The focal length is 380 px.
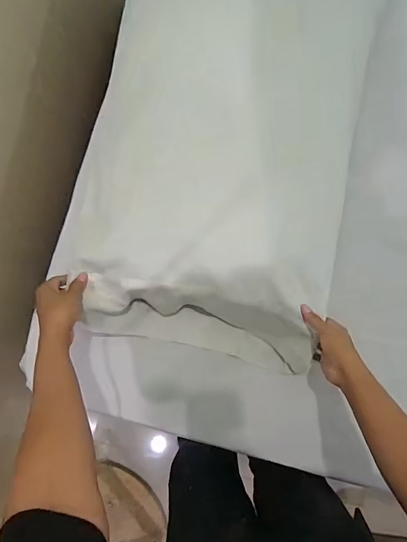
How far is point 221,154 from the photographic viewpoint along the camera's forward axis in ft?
1.884

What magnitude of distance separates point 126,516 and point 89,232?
3.338 ft

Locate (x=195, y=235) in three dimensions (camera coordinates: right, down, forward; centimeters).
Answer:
(-1.0, -4.9, 55.6)

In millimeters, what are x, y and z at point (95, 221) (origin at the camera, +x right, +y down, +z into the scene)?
(-160, -71, 585)

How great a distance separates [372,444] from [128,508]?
1026mm

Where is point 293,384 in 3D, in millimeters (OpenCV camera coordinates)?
(164, 207, 680)

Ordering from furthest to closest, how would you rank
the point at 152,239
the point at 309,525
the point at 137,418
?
the point at 309,525 → the point at 137,418 → the point at 152,239

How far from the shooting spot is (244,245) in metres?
0.566

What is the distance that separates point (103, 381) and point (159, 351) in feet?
0.366

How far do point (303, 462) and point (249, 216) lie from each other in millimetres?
455

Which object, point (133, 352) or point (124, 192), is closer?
point (124, 192)

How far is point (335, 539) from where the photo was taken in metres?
0.734

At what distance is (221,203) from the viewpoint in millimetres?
561

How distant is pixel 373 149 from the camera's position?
2.668ft

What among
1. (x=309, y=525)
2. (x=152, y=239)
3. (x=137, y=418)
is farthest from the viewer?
(x=309, y=525)

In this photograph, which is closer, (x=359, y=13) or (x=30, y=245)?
(x=359, y=13)

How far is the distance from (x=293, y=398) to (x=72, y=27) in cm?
84.7

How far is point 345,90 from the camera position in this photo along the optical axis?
62.8 centimetres

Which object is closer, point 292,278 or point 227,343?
point 292,278

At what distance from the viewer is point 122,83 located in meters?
0.638

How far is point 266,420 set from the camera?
672mm

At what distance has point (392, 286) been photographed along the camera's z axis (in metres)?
0.833

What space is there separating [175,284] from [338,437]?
415 mm
